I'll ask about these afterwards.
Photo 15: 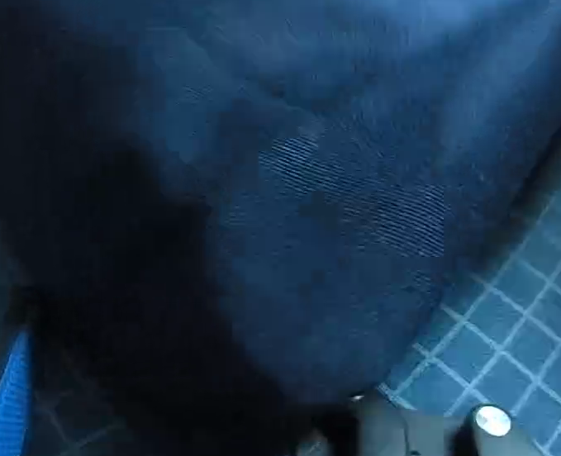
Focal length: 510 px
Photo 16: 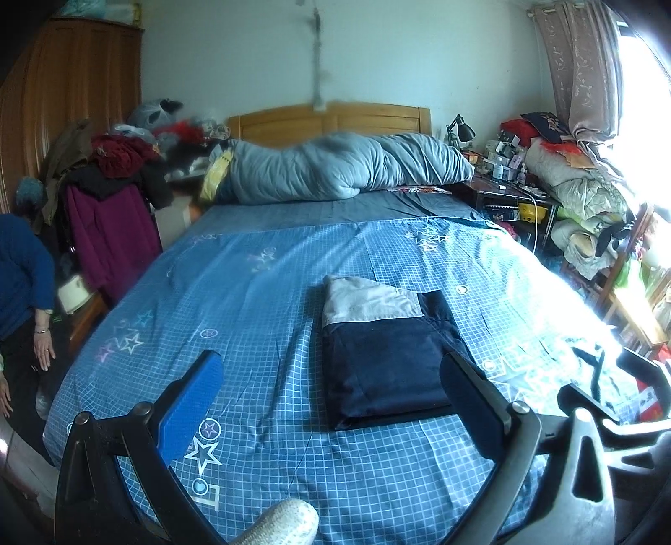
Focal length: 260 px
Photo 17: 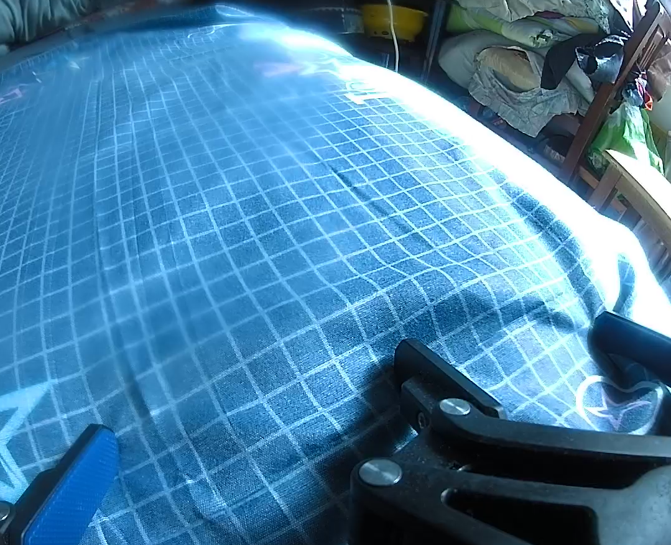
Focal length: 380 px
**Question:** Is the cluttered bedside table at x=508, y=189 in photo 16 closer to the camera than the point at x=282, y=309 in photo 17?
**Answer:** no

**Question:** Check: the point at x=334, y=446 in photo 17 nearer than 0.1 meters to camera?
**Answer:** yes

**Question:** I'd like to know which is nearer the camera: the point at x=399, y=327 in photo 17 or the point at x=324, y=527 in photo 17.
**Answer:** the point at x=324, y=527 in photo 17

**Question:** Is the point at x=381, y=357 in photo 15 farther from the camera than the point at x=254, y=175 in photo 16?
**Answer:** no

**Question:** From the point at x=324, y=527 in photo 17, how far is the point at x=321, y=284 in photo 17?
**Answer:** 0.063 meters

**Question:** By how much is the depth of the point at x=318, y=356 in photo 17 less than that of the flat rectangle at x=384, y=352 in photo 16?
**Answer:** 0.334 meters

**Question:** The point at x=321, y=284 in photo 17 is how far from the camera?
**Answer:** 0.104 meters

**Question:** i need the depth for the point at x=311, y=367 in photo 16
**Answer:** 0.461 meters

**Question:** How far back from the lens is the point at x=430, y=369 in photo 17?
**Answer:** 0.075 meters

